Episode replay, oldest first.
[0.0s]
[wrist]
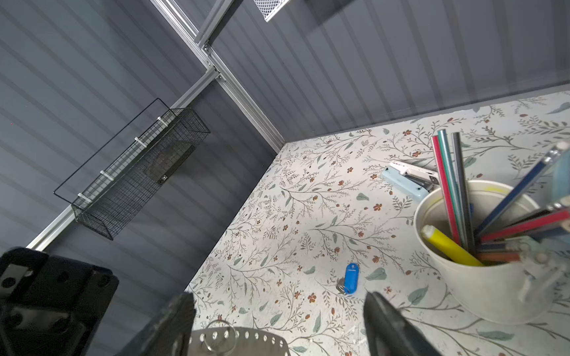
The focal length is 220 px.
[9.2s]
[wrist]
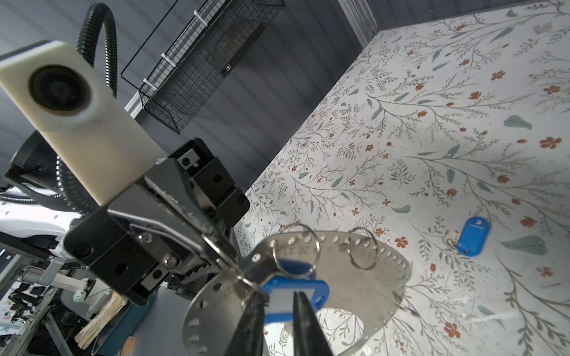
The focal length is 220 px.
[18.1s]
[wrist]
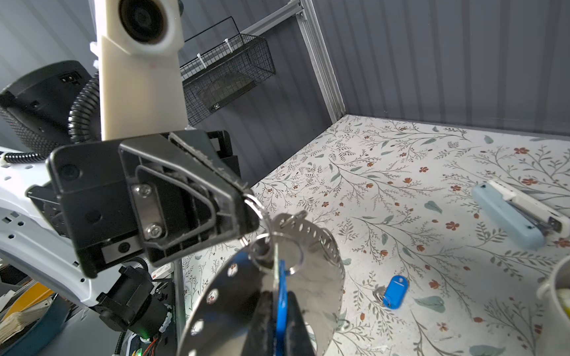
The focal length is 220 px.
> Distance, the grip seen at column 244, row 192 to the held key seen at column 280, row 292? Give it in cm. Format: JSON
{"estimate_cm": 3.6}
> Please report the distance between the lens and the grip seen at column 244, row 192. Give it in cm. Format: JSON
{"estimate_cm": 7.9}
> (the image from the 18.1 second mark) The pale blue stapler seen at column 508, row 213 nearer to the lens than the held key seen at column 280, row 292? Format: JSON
{"estimate": false}
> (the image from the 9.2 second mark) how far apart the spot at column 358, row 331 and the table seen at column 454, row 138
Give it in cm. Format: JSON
{"estimate_cm": 30.4}
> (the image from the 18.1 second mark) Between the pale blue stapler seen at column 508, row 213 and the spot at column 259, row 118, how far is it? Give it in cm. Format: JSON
{"estimate_cm": 64.6}
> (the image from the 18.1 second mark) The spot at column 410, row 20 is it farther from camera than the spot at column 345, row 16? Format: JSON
{"estimate": false}
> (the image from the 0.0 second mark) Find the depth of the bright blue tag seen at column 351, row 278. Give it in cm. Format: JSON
{"estimate_cm": 37.3}
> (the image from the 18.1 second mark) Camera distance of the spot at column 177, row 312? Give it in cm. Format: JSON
{"estimate_cm": 47.0}
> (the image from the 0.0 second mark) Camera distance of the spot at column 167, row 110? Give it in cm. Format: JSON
{"estimate_cm": 72.2}
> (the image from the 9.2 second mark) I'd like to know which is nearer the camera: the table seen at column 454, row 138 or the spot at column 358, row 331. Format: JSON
{"estimate": "spot at column 358, row 331"}
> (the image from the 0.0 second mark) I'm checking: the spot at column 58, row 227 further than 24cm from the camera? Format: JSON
{"estimate": true}
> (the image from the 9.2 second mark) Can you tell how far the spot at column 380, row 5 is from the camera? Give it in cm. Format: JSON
{"estimate_cm": 64.4}
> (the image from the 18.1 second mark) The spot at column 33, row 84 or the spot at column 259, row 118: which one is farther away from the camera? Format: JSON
{"estimate": "spot at column 259, row 118"}
